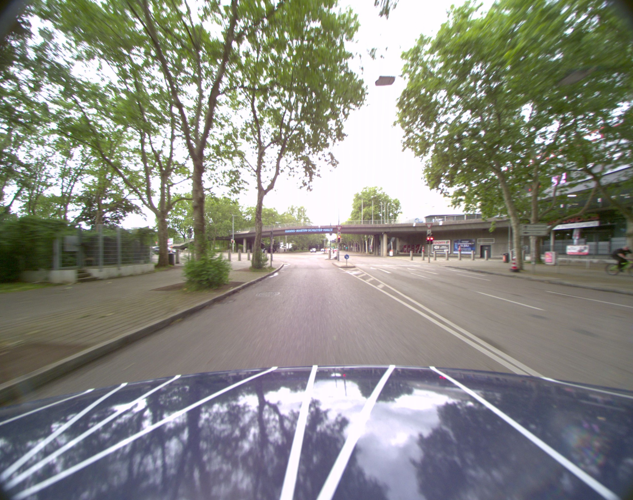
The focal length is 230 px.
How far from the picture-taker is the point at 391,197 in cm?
6770

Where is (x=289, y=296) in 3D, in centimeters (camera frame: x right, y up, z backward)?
(-101, -173, -840)

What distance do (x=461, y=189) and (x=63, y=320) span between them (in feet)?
100.0

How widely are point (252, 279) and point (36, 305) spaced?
7525 millimetres

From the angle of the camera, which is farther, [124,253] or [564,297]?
[124,253]

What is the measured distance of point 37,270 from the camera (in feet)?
31.7

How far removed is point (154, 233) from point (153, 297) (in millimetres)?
7578

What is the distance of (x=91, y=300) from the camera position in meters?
7.39

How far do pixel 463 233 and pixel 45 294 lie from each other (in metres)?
49.7

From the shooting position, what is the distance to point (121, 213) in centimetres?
3067

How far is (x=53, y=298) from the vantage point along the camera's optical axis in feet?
25.3

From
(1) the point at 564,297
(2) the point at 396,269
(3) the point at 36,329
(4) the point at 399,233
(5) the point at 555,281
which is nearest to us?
(3) the point at 36,329

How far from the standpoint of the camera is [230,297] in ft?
27.8

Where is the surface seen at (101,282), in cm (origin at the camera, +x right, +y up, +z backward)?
(-1012, -151, -1069)

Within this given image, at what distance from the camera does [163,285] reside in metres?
10.4

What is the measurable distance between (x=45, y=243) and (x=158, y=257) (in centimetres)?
741

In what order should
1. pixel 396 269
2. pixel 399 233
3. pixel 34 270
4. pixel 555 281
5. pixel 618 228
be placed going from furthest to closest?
pixel 399 233 → pixel 618 228 → pixel 396 269 → pixel 555 281 → pixel 34 270

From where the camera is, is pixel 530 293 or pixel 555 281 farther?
pixel 555 281

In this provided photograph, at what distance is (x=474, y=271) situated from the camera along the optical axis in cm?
1797

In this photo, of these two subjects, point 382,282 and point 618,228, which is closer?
point 382,282

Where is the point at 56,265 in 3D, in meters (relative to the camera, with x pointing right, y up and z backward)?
(-11.05, -0.66, -9.65)

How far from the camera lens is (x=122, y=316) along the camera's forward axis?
584 centimetres

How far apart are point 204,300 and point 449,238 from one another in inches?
1830
